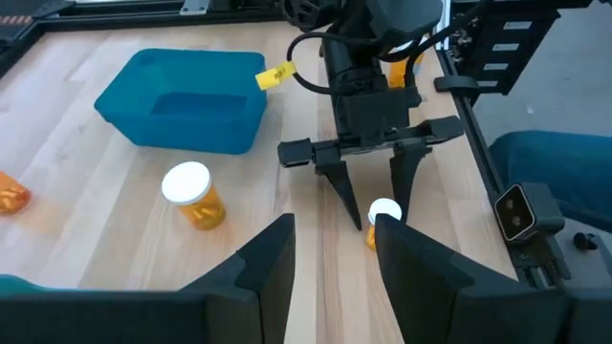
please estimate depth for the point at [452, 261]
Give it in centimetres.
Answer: ~7.0 cm
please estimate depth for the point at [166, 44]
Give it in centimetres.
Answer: ~54.6 cm
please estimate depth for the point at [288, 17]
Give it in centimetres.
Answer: ~31.7 cm
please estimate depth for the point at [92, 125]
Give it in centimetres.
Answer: ~43.4 cm
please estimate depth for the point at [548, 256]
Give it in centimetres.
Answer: ~25.6 cm
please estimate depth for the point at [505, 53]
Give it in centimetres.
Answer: ~59.6 cm
